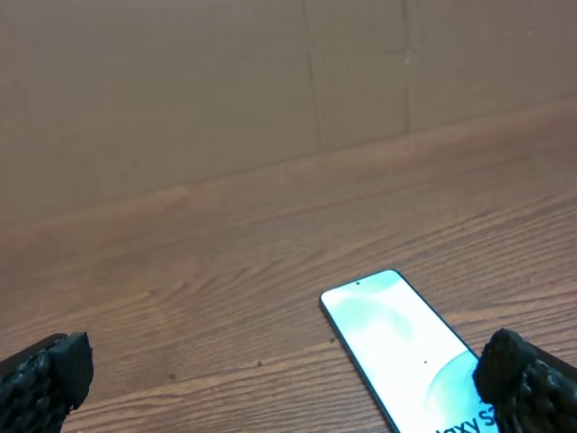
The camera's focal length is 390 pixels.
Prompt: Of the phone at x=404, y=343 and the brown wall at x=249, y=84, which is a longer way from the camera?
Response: brown wall

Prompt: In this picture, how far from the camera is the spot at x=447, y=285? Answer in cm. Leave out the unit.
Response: 33.5

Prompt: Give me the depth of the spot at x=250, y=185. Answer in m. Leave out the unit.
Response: 0.563

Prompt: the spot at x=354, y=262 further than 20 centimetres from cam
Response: Yes

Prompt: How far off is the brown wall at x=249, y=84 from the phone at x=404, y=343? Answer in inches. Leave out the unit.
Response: 16.2

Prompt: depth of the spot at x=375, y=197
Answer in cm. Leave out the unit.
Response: 48.0

